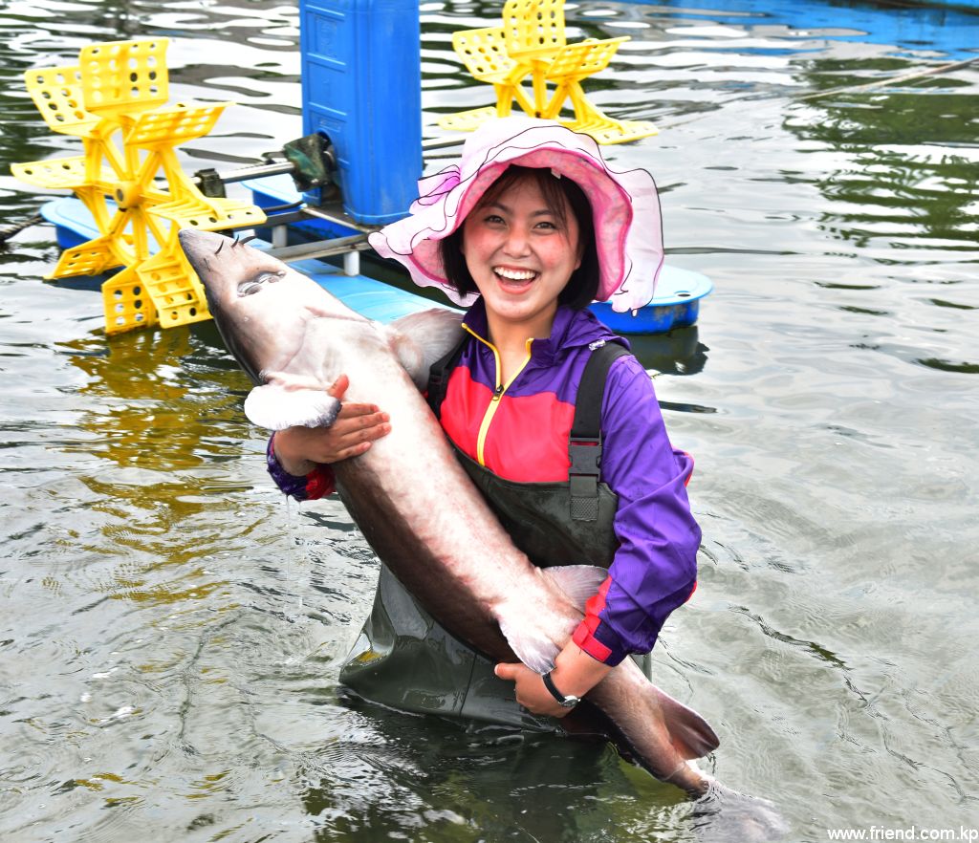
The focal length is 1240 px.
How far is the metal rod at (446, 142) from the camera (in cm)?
916.4
